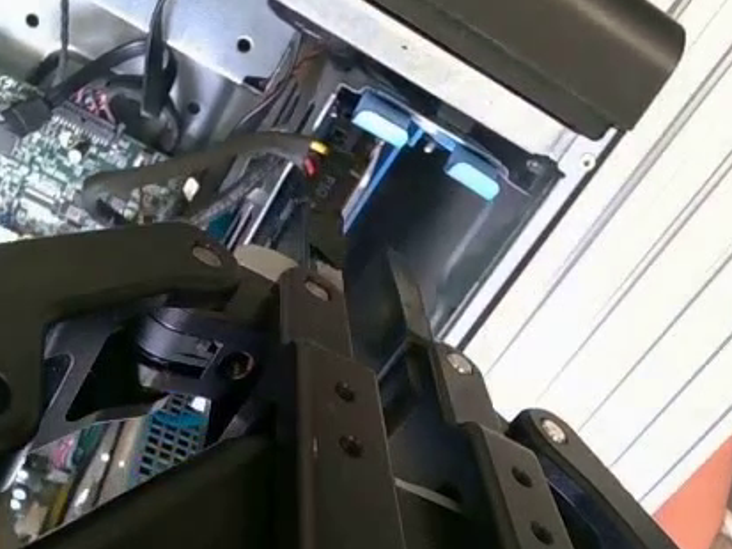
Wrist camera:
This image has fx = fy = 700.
Input: Depth ordering question: the surface at x=213, y=526 in front of the surface at x=495, y=105 relative to the camera?
a: No
b: Yes
Output: b
Input: How far away from the viewer does the surface at x=699, y=160 sit?
a: 368.2 cm
b: 81.8 cm
c: 173.6 cm
d: 38.6 cm
Output: d
Input: Find the depth of the surface at x=73, y=206.
a: 73.1 cm
b: 33.9 cm
Output: b
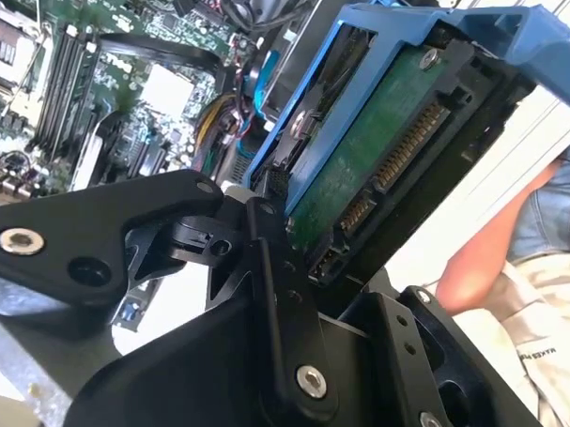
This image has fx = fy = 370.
Input: Depth ordering question: the surface at x=181, y=355 in front of the surface at x=165, y=33 relative to the camera?
a: No
b: Yes
Output: b
Input: How far away from the viewer does the surface at x=180, y=212 sit?
a: 9.5 cm
b: 13.6 cm
Output: a
Input: Find the depth of the surface at x=69, y=339.
a: 6.2 cm
b: 3.6 cm
c: 2.1 cm
d: 10.7 cm
Output: a
